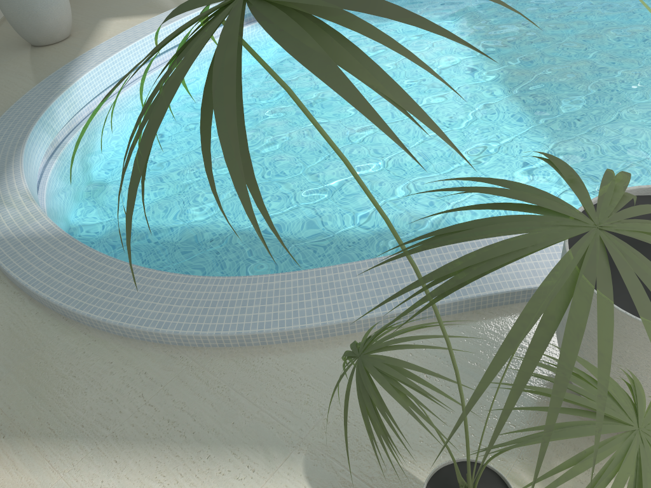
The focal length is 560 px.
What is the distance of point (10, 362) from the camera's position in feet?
8.10

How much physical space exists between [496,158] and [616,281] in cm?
222

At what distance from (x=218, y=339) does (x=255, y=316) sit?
7.1 inches

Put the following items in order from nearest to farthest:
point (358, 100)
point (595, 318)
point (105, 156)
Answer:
point (358, 100)
point (595, 318)
point (105, 156)

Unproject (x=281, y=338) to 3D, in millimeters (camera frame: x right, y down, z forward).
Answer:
(-184, 393, 2345)

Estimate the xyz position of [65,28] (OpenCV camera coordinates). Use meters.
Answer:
(-2.59, -2.15, 5.62)

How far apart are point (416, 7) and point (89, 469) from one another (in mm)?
5438

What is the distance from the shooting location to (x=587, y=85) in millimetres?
4247

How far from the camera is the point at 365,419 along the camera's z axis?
1262 millimetres

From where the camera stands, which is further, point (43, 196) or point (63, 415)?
point (43, 196)

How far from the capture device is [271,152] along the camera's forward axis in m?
4.05

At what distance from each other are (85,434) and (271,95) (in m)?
3.31

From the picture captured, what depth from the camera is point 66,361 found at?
2437 mm

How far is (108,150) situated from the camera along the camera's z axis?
14.3ft

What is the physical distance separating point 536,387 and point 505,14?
5220 millimetres

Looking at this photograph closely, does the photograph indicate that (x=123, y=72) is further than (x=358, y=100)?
Yes

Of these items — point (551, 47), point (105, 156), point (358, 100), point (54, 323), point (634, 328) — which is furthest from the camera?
point (551, 47)

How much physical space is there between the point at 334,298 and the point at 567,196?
170 cm

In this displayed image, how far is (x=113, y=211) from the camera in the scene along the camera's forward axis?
3720mm

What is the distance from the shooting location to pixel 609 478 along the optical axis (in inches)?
39.4

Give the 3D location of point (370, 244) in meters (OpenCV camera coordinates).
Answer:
(0.26, 0.01, 3.17)

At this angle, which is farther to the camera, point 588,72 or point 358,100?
point 588,72

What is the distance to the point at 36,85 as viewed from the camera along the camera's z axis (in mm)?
4657
